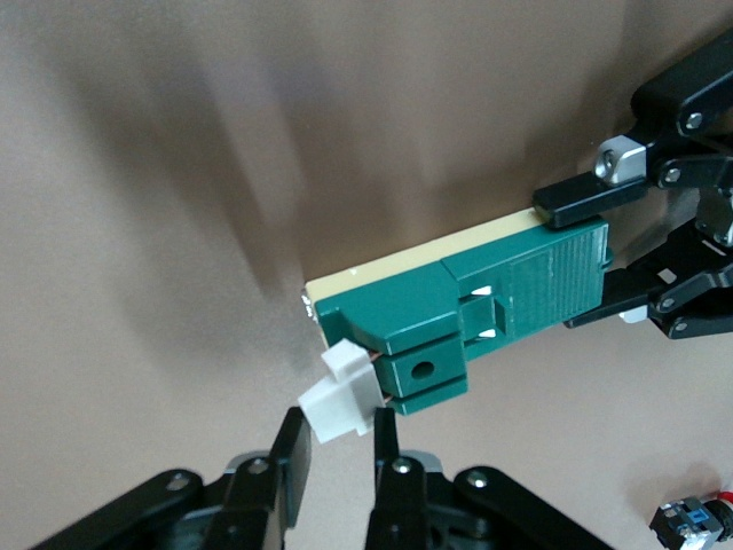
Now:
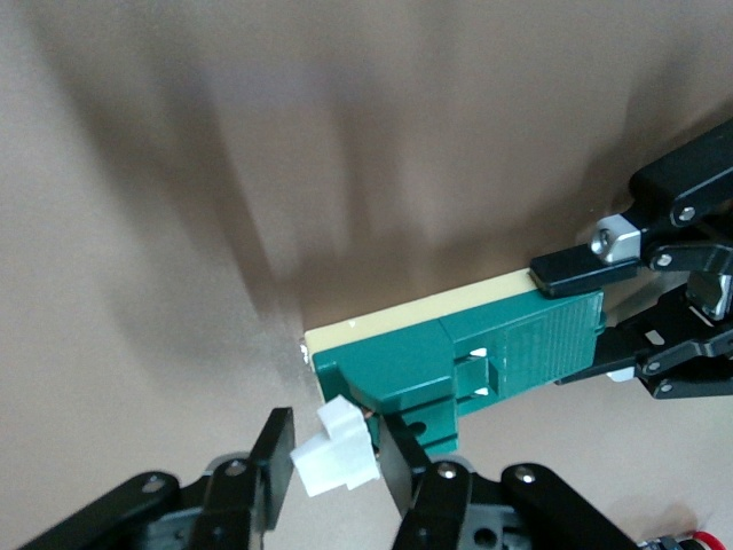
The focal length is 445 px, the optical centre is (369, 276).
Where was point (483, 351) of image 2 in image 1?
[488, 289]
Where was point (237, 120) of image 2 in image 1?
[220, 54]
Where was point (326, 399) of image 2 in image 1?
[330, 344]
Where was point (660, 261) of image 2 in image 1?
[668, 177]
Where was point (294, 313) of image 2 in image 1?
[294, 265]
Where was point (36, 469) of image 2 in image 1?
[43, 439]
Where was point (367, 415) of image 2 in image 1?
[373, 357]
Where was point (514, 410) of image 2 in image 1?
[526, 364]
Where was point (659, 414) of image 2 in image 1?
[675, 364]
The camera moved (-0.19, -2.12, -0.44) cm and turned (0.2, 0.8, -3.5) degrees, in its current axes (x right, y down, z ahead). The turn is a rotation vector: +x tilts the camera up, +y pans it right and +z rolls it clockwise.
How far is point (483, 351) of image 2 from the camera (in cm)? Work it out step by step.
Same point in image 1: (488, 289)
Lens distortion: small
Corrected for the turn = (488, 289) rotated by (-0.2, -0.8, 3.5) degrees = (480, 298)
Parallax in y = 298 - 351 = -53 px
Pixels from centre = 298 - 276 = 22 px
Depth = (focal length * move down - pixels from centre * move ahead) / parallax = (445 * (-2.12) - 22 * (-0.44)) / (-53) = (-943.4 - (-9.68)) / (-53) = -933.72 / (-53) = 17.6 cm
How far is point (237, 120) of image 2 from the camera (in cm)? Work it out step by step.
Same point in image 1: (220, 54)
Lens distortion: small
Corrected for the turn = (220, 54) rotated by (-0.2, -0.8, 3.5) degrees = (227, 46)
Parallax in y = 46 - 120 = -74 px
Pixels from centre = 46 - 276 = -230 px
Depth = (focal length * move down - pixels from centre * move ahead) / parallax = (445 * (-2.12) - (-230) * (-0.44)) / (-74) = (-943.4 - 101.2) / (-74) = -1044.6 / (-74) = 14.1 cm
